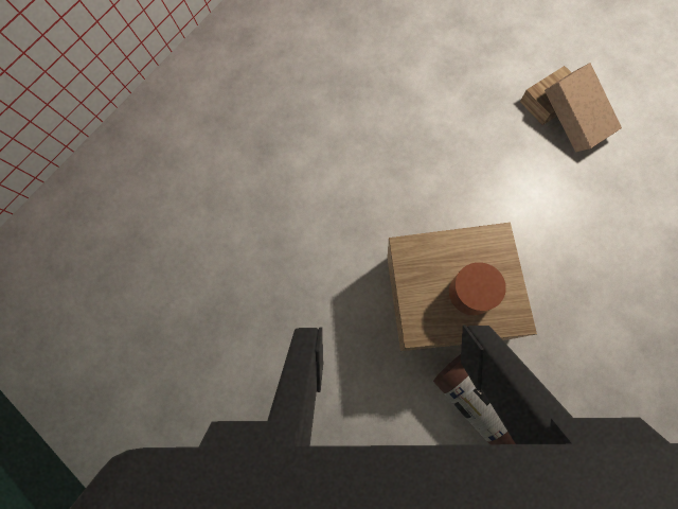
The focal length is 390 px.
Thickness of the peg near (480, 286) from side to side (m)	0.04 m
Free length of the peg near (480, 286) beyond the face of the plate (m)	0.03 m
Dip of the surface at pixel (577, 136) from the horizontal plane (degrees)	89°
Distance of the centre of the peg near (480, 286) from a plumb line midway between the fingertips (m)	0.10 m
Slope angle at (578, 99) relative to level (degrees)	24°
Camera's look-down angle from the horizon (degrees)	73°
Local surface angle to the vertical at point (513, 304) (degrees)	90°
